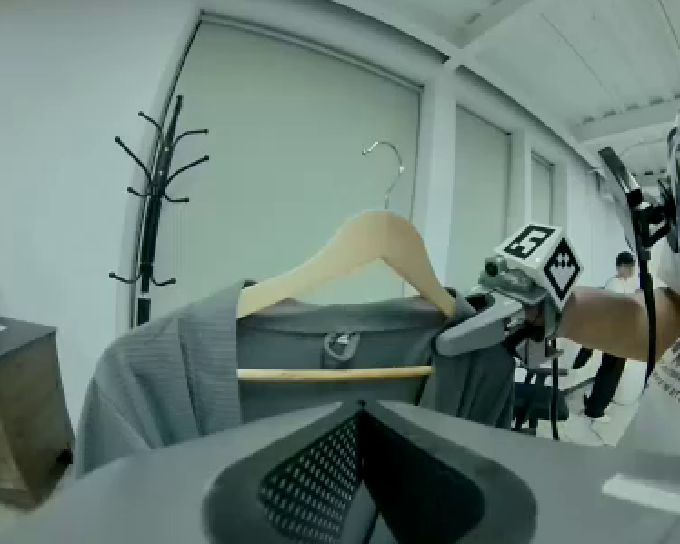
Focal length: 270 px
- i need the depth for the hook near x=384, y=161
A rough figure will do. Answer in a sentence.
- In camera coordinates, the hook near x=384, y=161 has a depth of 162 cm.
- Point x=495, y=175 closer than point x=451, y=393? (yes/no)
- no
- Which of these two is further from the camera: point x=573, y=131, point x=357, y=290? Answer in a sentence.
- Depth comparison of point x=573, y=131 and point x=357, y=290: the farther is point x=573, y=131.
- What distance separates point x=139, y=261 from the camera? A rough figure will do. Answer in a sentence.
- Looking through the camera, point x=139, y=261 is about 120 cm away.
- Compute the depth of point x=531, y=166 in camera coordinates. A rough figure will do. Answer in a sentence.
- Point x=531, y=166 is at a depth of 224 cm.
